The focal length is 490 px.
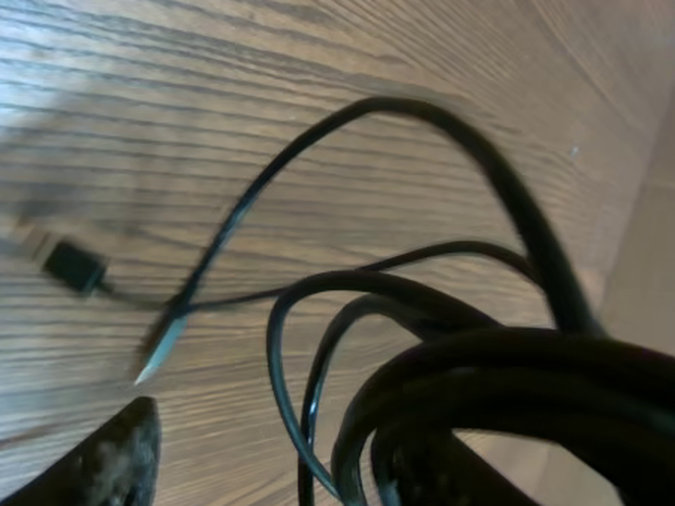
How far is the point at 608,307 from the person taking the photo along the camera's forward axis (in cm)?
85.2

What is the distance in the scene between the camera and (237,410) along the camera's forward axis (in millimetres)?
281

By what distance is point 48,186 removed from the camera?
0.564ft

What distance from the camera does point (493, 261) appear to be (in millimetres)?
490

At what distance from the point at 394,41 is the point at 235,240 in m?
0.16

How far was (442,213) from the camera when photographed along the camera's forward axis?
39.2 centimetres

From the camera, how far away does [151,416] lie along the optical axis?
0.281 ft

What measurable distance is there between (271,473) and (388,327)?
0.14 m

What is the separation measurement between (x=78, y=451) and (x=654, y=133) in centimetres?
92.9

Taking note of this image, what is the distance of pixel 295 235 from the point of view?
0.913 feet

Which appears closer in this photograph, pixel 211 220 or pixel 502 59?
pixel 211 220

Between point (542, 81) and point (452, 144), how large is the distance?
147 mm

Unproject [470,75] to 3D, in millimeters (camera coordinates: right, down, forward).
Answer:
(96, -130, 368)

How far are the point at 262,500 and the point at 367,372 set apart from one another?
118mm

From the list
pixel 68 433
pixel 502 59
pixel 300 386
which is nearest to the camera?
pixel 68 433

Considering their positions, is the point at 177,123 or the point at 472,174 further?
the point at 472,174

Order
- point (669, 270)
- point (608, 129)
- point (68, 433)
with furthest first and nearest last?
point (669, 270), point (608, 129), point (68, 433)

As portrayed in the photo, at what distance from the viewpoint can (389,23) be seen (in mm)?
289

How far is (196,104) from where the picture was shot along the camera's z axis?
0.686 feet

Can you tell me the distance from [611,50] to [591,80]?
0.174ft

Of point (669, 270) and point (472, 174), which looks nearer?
point (472, 174)

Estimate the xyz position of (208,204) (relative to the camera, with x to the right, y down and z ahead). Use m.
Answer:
(-0.062, -0.023, 0.228)

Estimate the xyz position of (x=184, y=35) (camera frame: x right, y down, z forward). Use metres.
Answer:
(-0.064, -0.091, 0.197)
